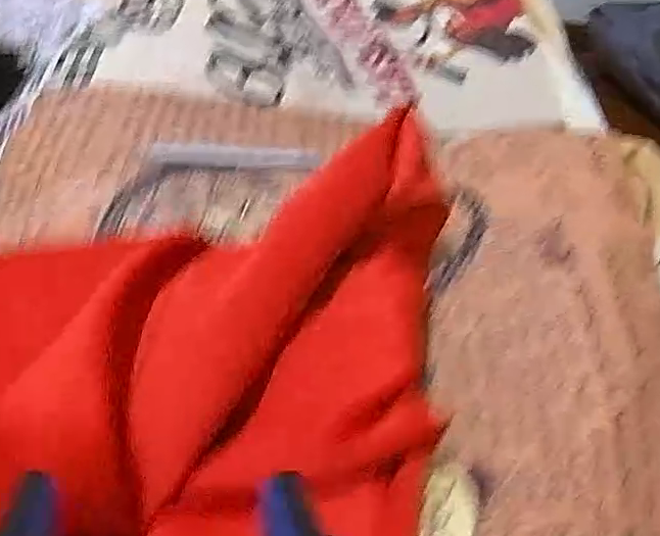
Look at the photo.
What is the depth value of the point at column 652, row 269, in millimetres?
About 294 mm
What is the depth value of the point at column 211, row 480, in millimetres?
About 165 mm
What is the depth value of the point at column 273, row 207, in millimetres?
About 373 mm
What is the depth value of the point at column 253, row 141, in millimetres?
About 406 mm
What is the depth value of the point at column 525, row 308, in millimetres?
About 253 mm
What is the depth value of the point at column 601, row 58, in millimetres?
About 1337 mm
